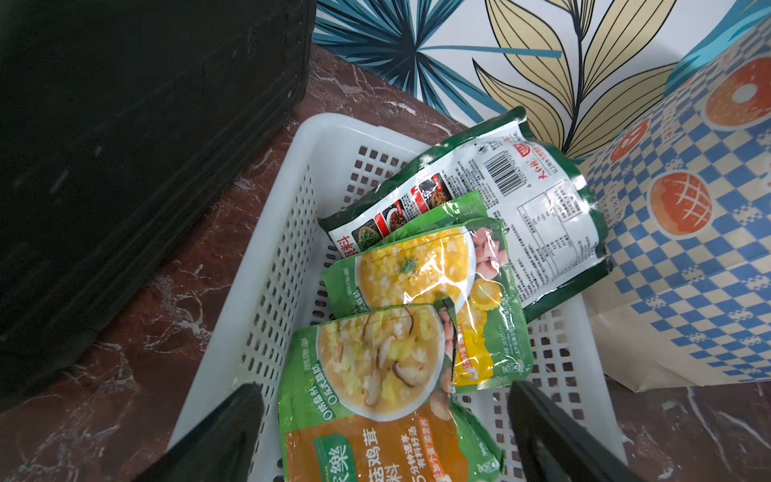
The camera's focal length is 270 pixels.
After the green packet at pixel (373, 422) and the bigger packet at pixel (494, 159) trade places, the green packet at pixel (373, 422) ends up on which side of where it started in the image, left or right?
right

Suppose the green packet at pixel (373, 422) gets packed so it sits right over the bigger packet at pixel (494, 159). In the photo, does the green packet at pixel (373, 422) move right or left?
right

